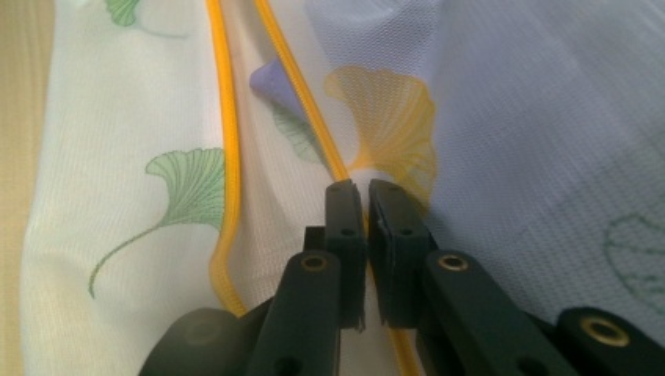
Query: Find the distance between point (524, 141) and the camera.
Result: Around 3.0in.
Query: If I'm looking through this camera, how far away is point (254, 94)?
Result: Roughly 5.4in.
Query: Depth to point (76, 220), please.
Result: Its depth is about 4.6in.
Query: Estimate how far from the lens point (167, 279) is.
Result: Approximately 4.4in.
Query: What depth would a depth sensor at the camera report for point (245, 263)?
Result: I'd estimate 4.3in.
